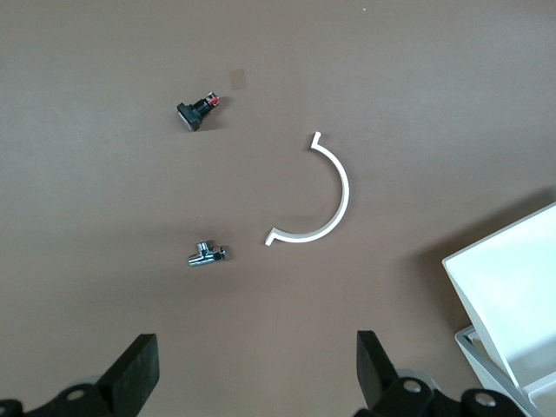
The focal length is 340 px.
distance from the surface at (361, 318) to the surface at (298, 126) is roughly 13.3 inches
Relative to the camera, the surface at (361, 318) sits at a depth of 22.6 inches.
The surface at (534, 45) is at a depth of 19.7 inches.
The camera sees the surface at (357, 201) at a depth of 21.4 inches.
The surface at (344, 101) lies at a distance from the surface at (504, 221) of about 12.7 inches.
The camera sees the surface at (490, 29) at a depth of 19.6 inches.
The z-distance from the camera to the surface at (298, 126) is 20.8 inches.
